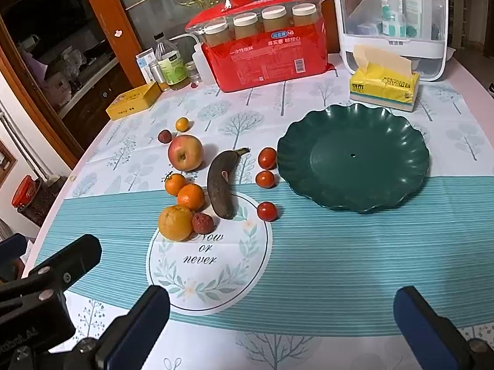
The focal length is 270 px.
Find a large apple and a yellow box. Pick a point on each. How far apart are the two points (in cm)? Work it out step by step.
Large apple: at (184, 148), depth: about 44.5 cm
Yellow box: at (138, 99), depth: about 69.2 cm
Offset across the image: about 35.7 cm
Depth offset = 69.2 - 44.5 = 24.7 cm
Total distance = sqrt(offset across the image^2 + depth offset^2) = sqrt(35.7^2 + 24.7^2) = 43.4 cm
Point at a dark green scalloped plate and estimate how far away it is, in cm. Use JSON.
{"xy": [357, 158], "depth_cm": 41.1}
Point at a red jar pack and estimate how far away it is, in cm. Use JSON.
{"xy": [276, 49], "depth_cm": 54.2}
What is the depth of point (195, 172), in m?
0.48
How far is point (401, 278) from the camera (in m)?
0.29
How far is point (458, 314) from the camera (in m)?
0.25
